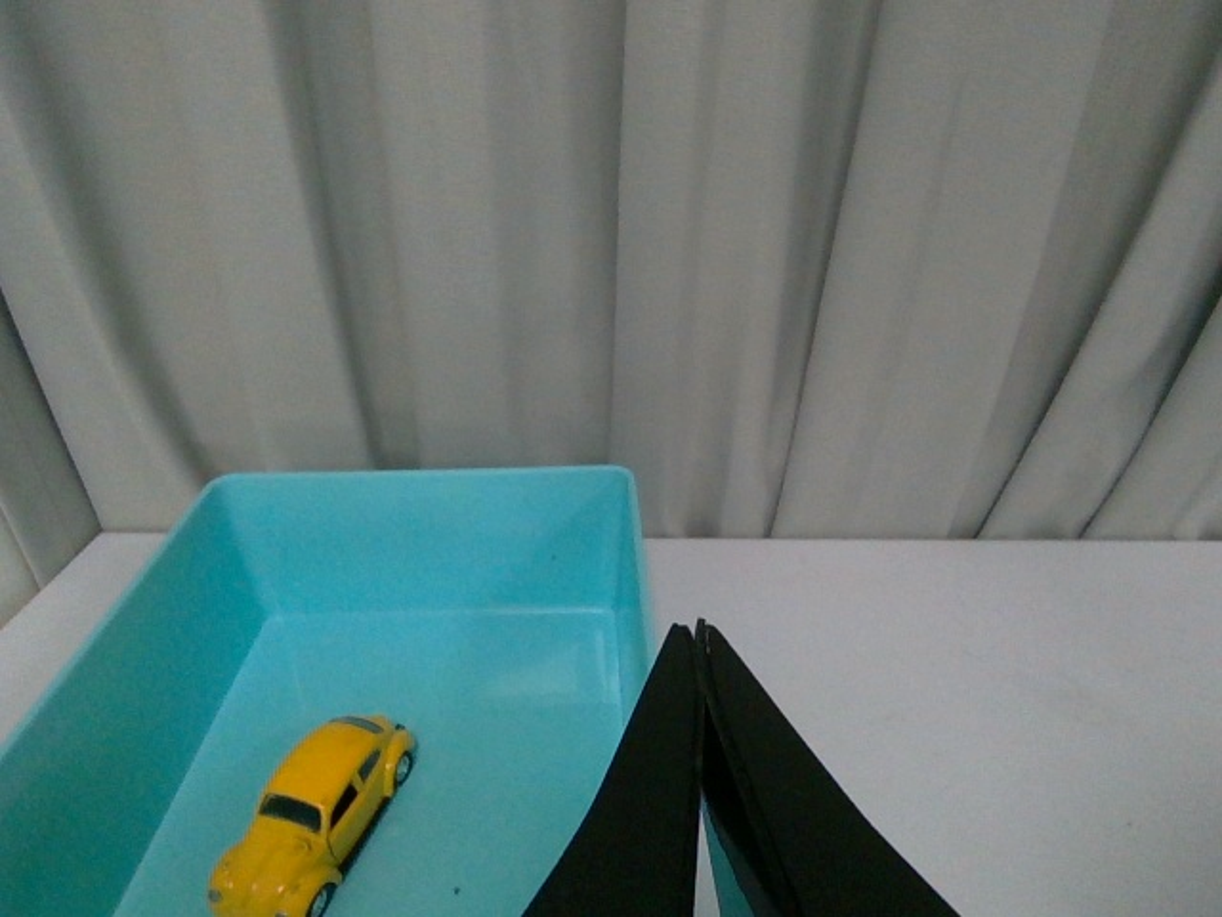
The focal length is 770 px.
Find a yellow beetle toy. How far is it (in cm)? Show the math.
Location: (316, 841)
Endpoints: (262, 793), (355, 849)
Size in pixels = √((355 − 262)² + (849 − 793)²) = 109 px
Actual size ≈ 4.7 cm
Depth = focal length × actual size ÷ size in pixels = 770 × 4.7 ÷ 109 = 33.2 cm
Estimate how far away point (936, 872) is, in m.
0.349
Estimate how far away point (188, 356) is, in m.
0.482
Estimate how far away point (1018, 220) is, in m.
0.412
